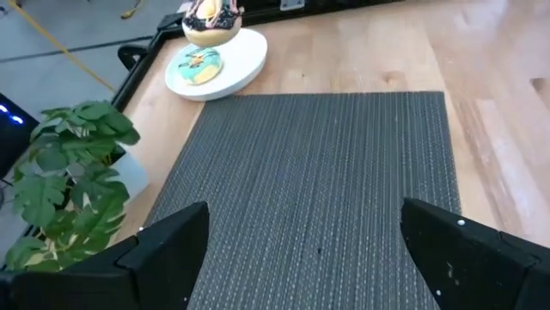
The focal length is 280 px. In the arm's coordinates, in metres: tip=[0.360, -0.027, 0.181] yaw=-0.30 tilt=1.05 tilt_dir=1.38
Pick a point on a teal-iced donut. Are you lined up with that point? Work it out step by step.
Teal-iced donut: pixel (199, 65)
Going straight down, the gripper lands at: (327, 309)
Error right in the image: about -0.177 m
Error up in the image: about 0.381 m
Image right, in the arm's axes = (cos(yaw), sin(yaw)) = (cos(-0.30), sin(-0.30)) = (0.955, -0.296)
Image up, in the arm's axes = (-sin(yaw), cos(yaw)) = (0.296, 0.955)
Move = error right * image right + error up * image up = -0.177 * (0.955, -0.296) + 0.381 * (0.296, 0.955) = (-0.056, 0.416) m
Goal = tip + move = (0.360, -0.027) + (-0.056, 0.416) = (0.304, 0.389) m
Length of the move = sqrt((-0.056)^2 + 0.416^2) = 0.420 m
Lined up (within 0.02 m)? 0.420 >= 0.02, so no
